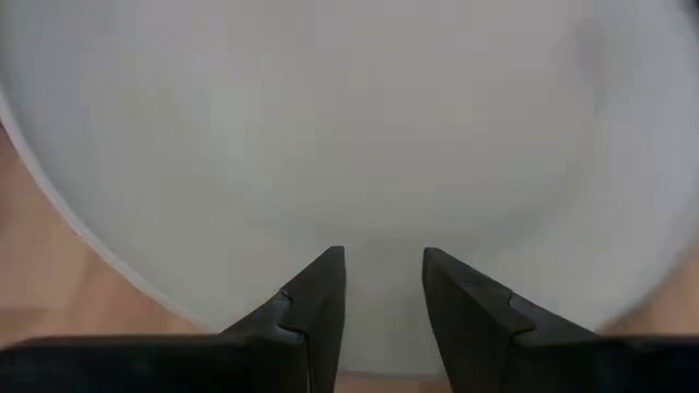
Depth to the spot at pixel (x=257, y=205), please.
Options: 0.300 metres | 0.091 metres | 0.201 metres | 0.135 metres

0.135 metres

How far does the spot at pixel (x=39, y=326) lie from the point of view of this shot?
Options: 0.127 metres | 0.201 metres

0.127 metres

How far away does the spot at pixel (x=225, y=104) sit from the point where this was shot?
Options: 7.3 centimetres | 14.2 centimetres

14.2 centimetres

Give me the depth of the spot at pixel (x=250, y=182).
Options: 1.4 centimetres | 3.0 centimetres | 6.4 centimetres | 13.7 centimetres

13.7 centimetres

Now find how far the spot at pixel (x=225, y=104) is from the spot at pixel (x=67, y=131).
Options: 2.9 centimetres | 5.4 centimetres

5.4 centimetres

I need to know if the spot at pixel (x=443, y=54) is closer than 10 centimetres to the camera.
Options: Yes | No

No

